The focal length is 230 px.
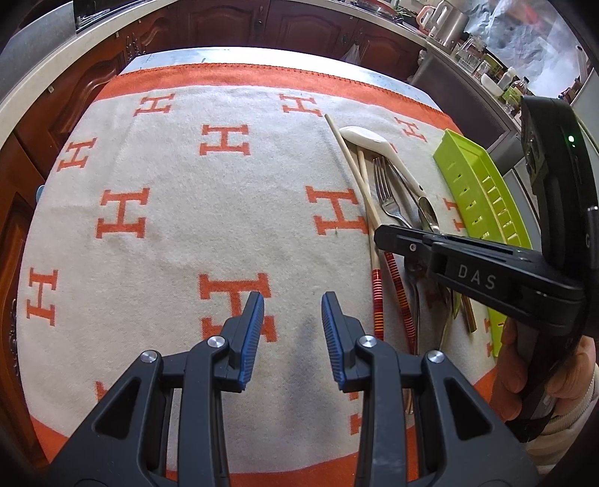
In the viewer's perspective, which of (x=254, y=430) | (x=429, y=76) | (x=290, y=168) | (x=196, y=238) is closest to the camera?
(x=254, y=430)

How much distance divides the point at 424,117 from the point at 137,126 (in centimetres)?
44.0

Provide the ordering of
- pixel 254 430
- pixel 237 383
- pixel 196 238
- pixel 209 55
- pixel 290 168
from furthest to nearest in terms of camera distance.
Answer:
pixel 209 55
pixel 290 168
pixel 196 238
pixel 254 430
pixel 237 383

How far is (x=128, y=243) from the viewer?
135 millimetres

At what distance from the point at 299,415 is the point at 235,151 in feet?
0.690

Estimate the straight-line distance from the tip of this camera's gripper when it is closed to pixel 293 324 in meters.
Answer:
0.024

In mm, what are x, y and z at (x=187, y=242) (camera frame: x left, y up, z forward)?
(72, -5, 146)

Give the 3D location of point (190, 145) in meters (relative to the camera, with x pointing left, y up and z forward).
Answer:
(0.094, 0.082, 0.183)

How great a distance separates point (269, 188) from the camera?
0.592 ft

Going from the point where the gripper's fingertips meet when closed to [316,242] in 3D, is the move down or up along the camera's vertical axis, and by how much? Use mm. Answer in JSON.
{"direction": "up", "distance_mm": 30}

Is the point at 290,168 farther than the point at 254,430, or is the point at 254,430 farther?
the point at 290,168

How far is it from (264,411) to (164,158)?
209mm

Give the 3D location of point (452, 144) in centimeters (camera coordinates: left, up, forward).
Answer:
(-20.6, 11.8, 22.9)

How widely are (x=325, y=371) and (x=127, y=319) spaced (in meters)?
0.134

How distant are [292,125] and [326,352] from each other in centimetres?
21.1

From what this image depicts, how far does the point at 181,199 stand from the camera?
0.522 ft

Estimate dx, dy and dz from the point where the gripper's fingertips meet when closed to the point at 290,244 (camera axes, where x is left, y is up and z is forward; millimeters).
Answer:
(2, 29, 33)

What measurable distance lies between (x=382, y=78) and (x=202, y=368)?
54.6 centimetres

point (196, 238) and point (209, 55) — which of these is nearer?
point (196, 238)

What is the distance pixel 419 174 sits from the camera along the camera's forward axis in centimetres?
24.2

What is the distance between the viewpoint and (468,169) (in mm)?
209

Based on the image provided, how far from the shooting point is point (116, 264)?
12.6cm

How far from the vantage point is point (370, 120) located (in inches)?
10.48

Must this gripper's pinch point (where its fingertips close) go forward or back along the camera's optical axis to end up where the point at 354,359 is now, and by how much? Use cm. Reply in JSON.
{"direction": "back", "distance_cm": 5.7}

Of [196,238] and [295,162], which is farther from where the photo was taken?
[295,162]

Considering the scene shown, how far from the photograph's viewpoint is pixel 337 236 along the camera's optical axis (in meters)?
0.176

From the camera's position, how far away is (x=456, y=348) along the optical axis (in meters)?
0.154
